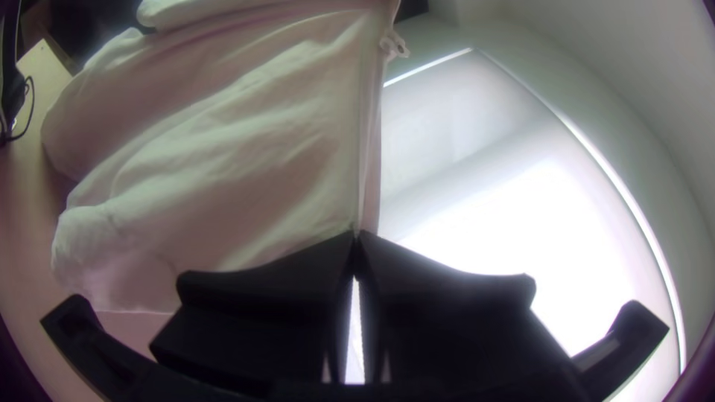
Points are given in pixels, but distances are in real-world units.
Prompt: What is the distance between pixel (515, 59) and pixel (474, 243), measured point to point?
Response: 95.7 centimetres

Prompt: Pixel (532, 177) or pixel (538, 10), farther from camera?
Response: pixel (538, 10)

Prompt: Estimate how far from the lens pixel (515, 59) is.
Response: 102.5 centimetres

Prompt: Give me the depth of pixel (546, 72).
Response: 91.5 centimetres

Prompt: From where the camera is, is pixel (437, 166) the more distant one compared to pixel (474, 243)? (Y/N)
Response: Y

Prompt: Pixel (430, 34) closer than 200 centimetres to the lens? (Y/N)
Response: Y

